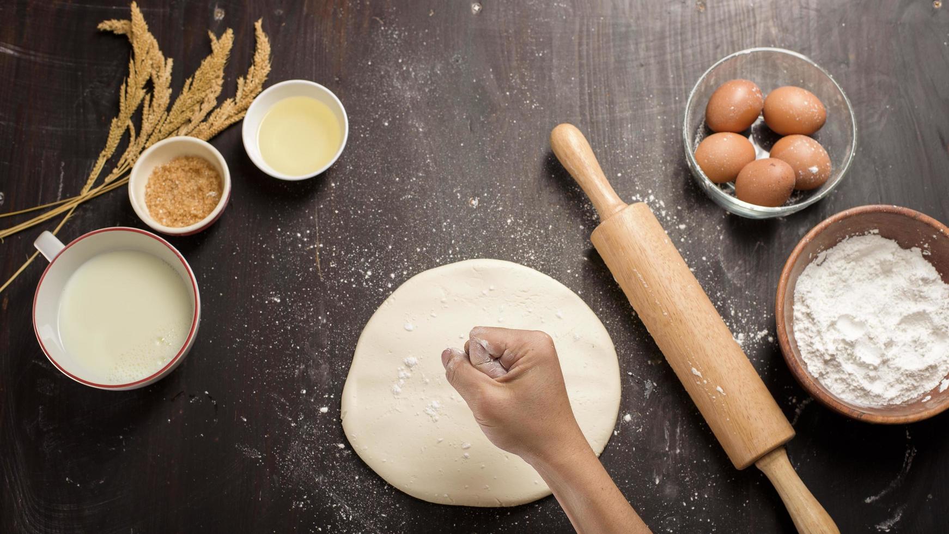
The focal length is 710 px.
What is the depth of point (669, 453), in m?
0.608
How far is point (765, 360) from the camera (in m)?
0.615
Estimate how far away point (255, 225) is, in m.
0.628
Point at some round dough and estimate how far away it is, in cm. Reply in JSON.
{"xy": [429, 405], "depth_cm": 59.8}
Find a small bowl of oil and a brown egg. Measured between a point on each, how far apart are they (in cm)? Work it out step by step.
Small bowl of oil: at (295, 130), depth ≈ 62.4 cm
Brown egg: at (794, 111), depth ≈ 58.9 cm
Gap in the image plane ≈ 42.2 cm
Depth gap = 62.4 - 58.9 = 3.5 cm
Distance = √(gap in the image plane² + depth gap²) = √(42.2² + 3.5²) = 42.3 cm
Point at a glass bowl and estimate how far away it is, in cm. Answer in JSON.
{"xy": [760, 134], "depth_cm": 62.2}
